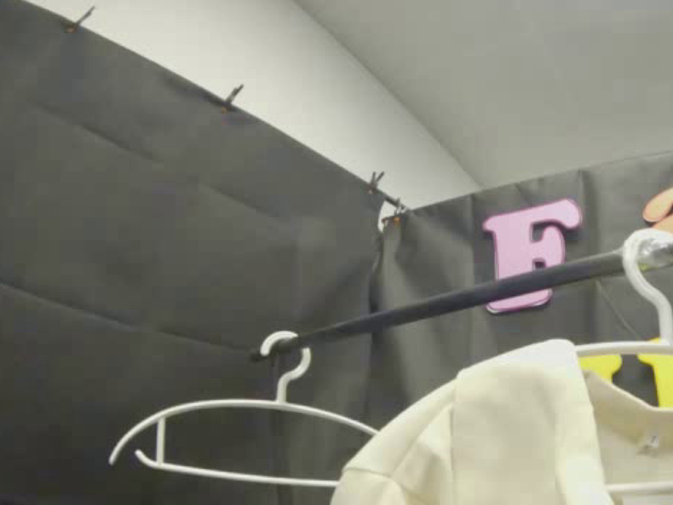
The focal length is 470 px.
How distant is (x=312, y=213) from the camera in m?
1.493

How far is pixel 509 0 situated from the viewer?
207.1cm

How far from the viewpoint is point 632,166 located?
1.172 m

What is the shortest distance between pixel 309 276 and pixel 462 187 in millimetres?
2162

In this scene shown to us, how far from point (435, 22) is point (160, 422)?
2.629m

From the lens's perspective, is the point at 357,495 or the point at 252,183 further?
the point at 252,183

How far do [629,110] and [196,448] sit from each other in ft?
9.694

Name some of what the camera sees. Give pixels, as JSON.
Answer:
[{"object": "empty hanger", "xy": [227, 443]}, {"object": "white hanger", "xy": [669, 347]}]

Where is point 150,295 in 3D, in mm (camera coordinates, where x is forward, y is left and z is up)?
(1001, 441, -85)

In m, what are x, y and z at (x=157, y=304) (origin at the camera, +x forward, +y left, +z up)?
(1.006, 0.425, -0.108)

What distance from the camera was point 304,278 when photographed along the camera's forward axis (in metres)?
1.356

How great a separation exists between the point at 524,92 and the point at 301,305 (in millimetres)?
2221

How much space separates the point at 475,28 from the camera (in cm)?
231.8

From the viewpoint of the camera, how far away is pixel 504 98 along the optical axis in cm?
272.9

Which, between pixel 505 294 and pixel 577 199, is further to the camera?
pixel 577 199

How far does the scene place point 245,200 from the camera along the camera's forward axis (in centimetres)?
131.9

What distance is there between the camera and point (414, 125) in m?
3.008

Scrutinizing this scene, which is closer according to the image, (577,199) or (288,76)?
(577,199)
